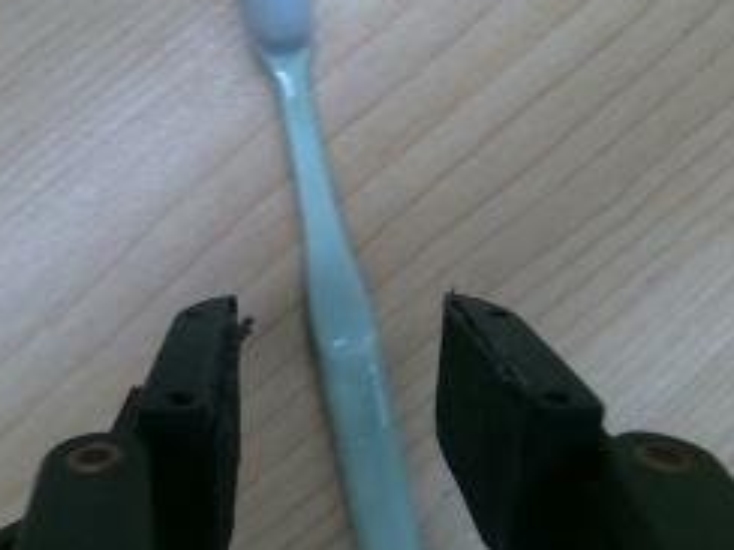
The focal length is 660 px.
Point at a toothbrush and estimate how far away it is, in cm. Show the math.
Location: (344, 359)
Edge pixels: (307, 319), (369, 306)
Span in pixels = sqrt((369 - 307)**2 + (319 - 306)**2) = 63 px
Actual span ~ 1.2 cm
Depth = focal length * actual span / span in pixels = 660 * 1.2 / 63 = 12.6 cm
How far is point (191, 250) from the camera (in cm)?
13.0
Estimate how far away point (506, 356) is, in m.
0.082
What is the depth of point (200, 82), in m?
0.126
